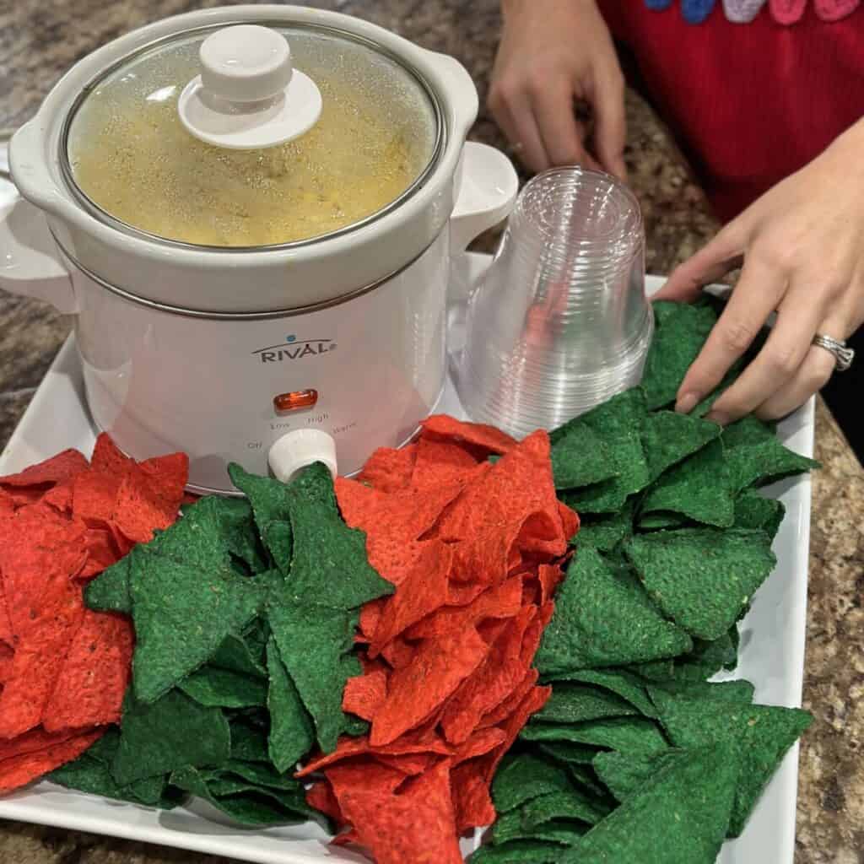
straight-line distance the red tortilla chip at column 365, row 747 to the stack of clear plastic cup at column 558, row 307 (m): 0.23
nearer to lens (the stack of clear plastic cup / the slow cooker glass lid): slow cooker glass lid
depth of the green tortilla chip at column 738, row 738 (m): 0.63
the red tortilla chip at column 365, row 747 depth estimate (m): 0.60
distance camera to the point at column 328, row 230 (m): 0.62
point-to-point distance the green tortilla chip at column 738, row 738–the slow cooker glass lid at column 256, row 181 (m): 0.28
the point at column 272, row 61 camera distance (m): 0.62
the point at column 311, row 419 distance to camera (m): 0.68
